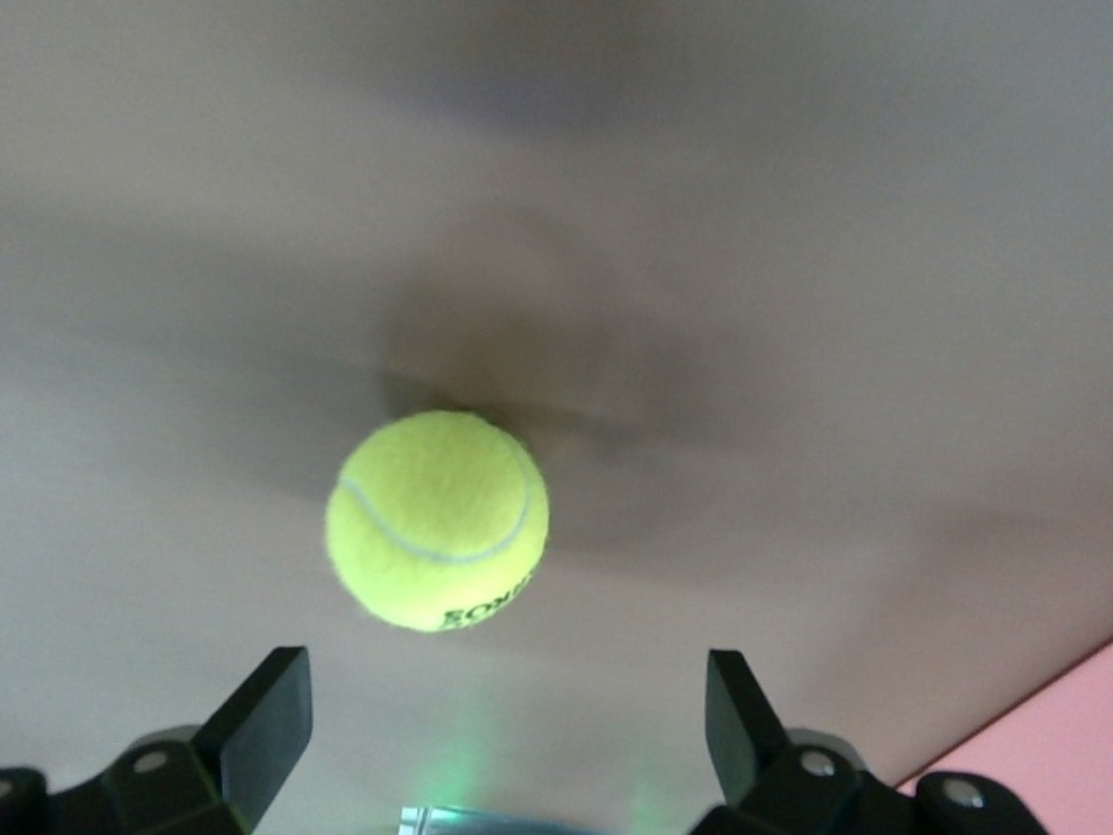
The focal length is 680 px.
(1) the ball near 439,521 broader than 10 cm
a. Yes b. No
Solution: b. No
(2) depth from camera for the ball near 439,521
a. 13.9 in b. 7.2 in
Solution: b. 7.2 in
